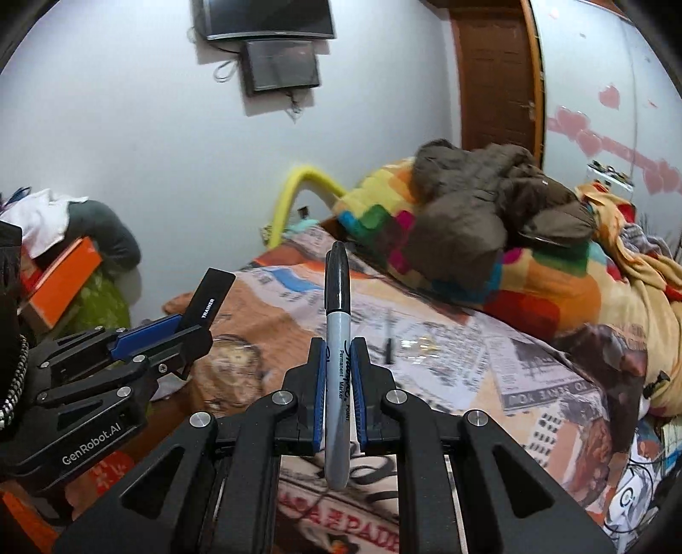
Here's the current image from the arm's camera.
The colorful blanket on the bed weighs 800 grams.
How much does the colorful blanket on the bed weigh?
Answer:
The colorful blanket weighs 800 grams.
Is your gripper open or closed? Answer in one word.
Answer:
Closed
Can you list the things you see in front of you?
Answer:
I see a marker, a bed with a printed sheet, a colorful blanket, a dark jacket, a brown door, a wall-mounted screen and another black gripper.
Judging from the image, how far is pixel (x=345, y=56) from the grey Sharpie marker @ (x=338, y=375)?
Answer:
about 174.0 cm
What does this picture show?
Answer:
My gripper is holding a grey marker with a black cap upright in front of a cluttered bed in a bedroom, with a second gripper at the left.
